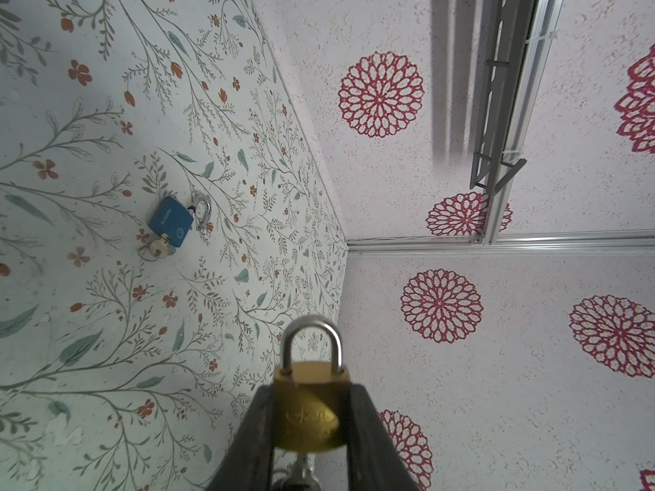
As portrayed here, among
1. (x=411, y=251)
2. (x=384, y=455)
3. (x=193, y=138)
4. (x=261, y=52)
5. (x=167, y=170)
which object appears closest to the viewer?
(x=384, y=455)

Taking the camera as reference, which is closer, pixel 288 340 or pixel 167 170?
pixel 288 340

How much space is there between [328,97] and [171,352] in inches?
21.01

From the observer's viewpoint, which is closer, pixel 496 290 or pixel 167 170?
pixel 167 170

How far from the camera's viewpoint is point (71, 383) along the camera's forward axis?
0.646 feet

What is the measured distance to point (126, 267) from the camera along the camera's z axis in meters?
0.237

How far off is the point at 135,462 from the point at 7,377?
0.445 feet

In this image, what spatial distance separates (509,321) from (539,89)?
0.488 meters

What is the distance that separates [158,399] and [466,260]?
81.2cm

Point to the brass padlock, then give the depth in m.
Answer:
(308, 418), 0.075 m

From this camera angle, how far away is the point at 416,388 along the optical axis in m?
0.703

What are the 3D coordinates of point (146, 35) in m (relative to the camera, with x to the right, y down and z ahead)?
(-0.179, -0.195, 0.259)

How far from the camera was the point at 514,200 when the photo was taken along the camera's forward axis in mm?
697

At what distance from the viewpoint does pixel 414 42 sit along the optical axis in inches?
19.11

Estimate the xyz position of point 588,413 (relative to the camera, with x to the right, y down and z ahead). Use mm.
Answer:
(519, 313, 585)

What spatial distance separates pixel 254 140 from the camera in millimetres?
428

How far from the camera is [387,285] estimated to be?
0.869 meters

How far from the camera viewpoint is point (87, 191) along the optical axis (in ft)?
0.686
